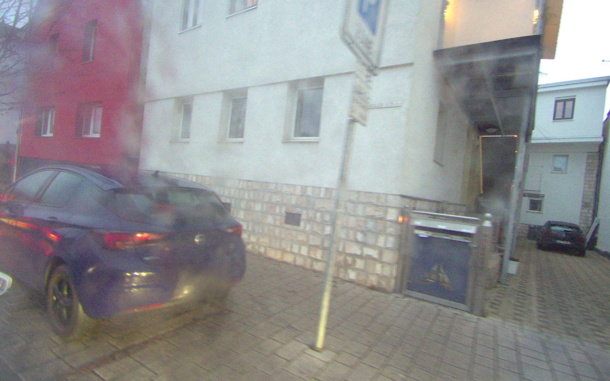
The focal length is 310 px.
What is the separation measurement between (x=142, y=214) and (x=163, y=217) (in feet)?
0.84

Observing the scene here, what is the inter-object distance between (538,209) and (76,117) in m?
26.1

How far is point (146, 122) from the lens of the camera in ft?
30.0

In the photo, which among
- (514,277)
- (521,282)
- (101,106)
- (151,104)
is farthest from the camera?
(101,106)

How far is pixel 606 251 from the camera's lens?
15.4 metres

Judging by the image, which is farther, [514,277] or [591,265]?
[591,265]

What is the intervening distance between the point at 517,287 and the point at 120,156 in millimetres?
11043

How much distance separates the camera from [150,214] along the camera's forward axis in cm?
276

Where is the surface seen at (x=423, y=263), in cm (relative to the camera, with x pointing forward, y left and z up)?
(472, -177, -93)

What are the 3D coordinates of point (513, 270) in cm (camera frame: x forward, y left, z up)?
(779, -514, -172)

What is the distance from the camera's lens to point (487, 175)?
11589mm

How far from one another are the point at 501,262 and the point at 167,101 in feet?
30.4

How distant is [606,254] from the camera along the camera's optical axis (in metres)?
15.3

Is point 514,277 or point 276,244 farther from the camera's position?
point 514,277

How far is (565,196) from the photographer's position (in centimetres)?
1980

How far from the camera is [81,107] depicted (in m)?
11.4

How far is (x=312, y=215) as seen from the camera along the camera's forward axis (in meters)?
5.69

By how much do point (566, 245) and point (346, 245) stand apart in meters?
14.7

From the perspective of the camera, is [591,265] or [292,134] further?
[591,265]

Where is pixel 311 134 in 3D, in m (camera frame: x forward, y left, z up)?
(6.12, -0.11, 1.22)

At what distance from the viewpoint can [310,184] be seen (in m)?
5.75

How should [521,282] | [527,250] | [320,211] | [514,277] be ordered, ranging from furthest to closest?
[527,250], [514,277], [521,282], [320,211]

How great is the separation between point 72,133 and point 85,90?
5.40 ft
